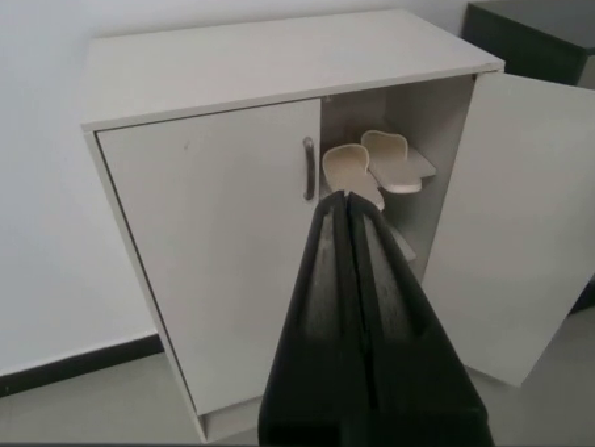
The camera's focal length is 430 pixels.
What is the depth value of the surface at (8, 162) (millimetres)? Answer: Its depth is about 751 mm.
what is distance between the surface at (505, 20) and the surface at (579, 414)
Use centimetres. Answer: Estimated: 98.4 cm.
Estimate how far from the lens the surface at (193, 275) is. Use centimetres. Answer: The camera is 62.9 cm from the surface at (193, 275).
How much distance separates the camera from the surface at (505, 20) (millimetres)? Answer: Around 761 mm.
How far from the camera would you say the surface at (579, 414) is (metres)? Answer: Estimated at 1.078 m.
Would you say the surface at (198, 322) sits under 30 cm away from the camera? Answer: No
